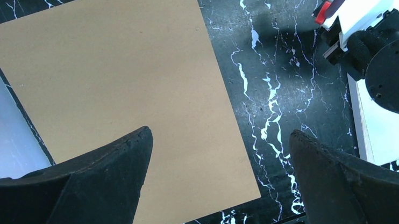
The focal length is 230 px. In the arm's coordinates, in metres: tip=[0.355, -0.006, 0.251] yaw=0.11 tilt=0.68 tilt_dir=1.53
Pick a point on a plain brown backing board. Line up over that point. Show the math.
Plain brown backing board: pixel (119, 80)
Going straight down, the gripper lands at: (205, 85)
Error right in the image ≈ -0.134 m
Error up in the image ≈ 0.010 m
Image right, in the arm's axes = (cos(yaw), sin(yaw)) = (cos(0.11), sin(0.11)) = (0.994, 0.110)
Image up, in the arm's axes = (-sin(yaw), cos(yaw)) = (-0.110, 0.994)
Move = error right × image right + error up × image up = -0.134 × (0.994, 0.110) + 0.010 × (-0.110, 0.994) = (-0.134, -0.005) m
Target = tip + move = (0.355, -0.006) + (-0.134, -0.005) = (0.221, -0.011) m
Distance to move = √((-0.134)² + (-0.005)²) = 0.134 m
Lined up before moving (within 0.02 m)? 0.134 ≥ 0.02, so no
